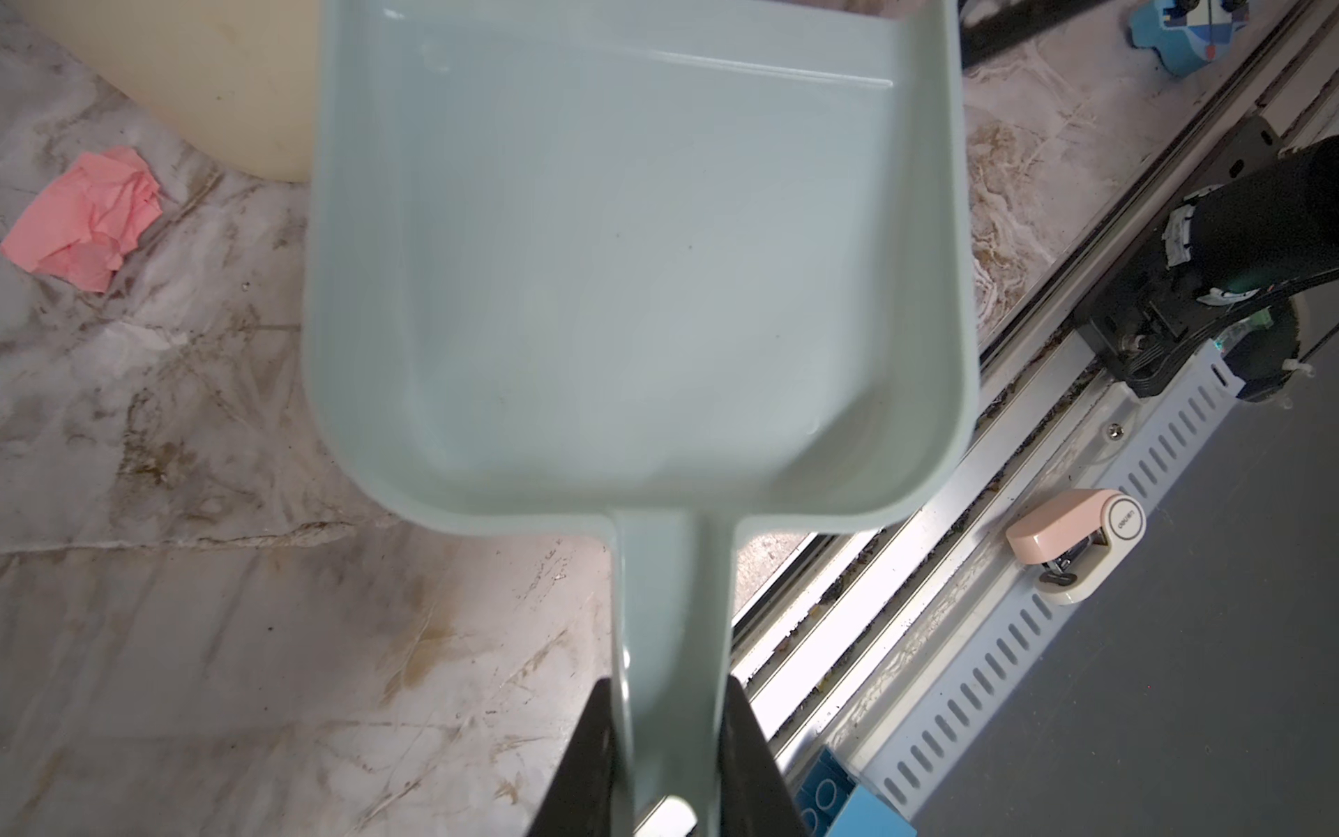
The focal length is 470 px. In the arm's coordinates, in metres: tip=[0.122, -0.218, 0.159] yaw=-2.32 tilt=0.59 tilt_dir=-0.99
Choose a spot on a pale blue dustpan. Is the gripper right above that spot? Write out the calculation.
Pale blue dustpan: pixel (639, 335)
Where the gripper would land: (656, 714)
Error right in the image ≈ -0.002 m
Error up in the image ≈ 0.074 m
Image right, in the arm's axes = (cos(yaw), sin(yaw)) = (cos(-2.32), sin(-2.32)) = (-0.681, -0.732)
Image up, in the arm's axes = (-sin(yaw), cos(yaw)) = (0.732, -0.681)
Move = error right · image right + error up · image up = -0.002 · (-0.681, -0.732) + 0.074 · (0.732, -0.681) = (0.056, -0.049) m
Target = tip + move = (0.122, -0.218) + (0.056, -0.049) = (0.178, -0.267) m
Length of the move = √(0.056² + (-0.049)²) = 0.074 m
Lined up (within 0.02 m)? 0.074 ≥ 0.02, so no
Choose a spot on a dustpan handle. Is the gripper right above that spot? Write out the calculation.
Dustpan handle: pixel (676, 550)
Where the gripper would land: (656, 714)
Error right in the image ≈ 0.002 m
Error up in the image ≈ 0.032 m
Image right, in the arm's axes = (cos(yaw), sin(yaw)) = (cos(-2.32), sin(-2.32)) = (-0.681, -0.732)
Image up, in the arm's axes = (-sin(yaw), cos(yaw)) = (0.732, -0.681)
Move = error right · image right + error up · image up = 0.002 · (-0.681, -0.732) + 0.032 · (0.732, -0.681) = (0.022, -0.023) m
Target = tip + move = (0.122, -0.218) + (0.022, -0.023) = (0.144, -0.241) m
Length of the move = √(0.022² + (-0.023)²) = 0.032 m
Lined up (within 0.02 m)? 0.032 ≥ 0.02, so no
